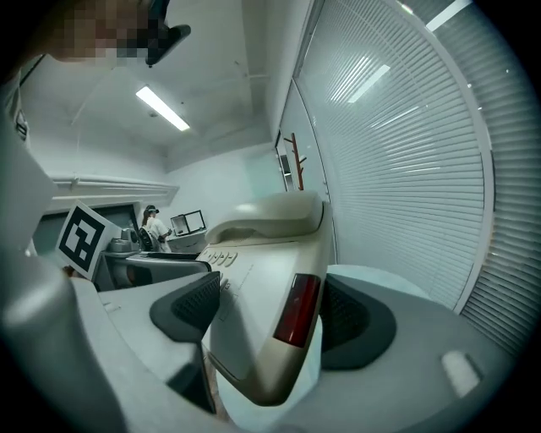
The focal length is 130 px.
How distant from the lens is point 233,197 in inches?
118.16

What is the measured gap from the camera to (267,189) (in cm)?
299.5

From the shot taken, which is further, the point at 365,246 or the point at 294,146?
the point at 294,146

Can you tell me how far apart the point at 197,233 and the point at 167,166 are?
7.069 ft

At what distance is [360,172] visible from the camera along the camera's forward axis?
677 millimetres

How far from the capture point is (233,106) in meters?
2.34

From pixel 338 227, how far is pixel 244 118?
10.820ft

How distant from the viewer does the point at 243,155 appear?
2905 mm

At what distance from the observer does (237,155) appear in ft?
9.52

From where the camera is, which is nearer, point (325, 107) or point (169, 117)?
point (325, 107)

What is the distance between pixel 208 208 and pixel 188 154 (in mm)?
1551

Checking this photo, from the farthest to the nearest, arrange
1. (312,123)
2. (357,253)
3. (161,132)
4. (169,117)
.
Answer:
(161,132) > (169,117) > (312,123) > (357,253)

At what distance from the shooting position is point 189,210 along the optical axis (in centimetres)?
301.6

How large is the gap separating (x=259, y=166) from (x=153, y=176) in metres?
2.68

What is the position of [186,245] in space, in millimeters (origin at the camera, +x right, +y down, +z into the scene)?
(-2108, 835, 2881)

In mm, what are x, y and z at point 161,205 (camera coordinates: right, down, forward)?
(-2761, -204, 2728)

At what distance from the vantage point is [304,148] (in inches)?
53.36

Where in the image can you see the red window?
[295,309]
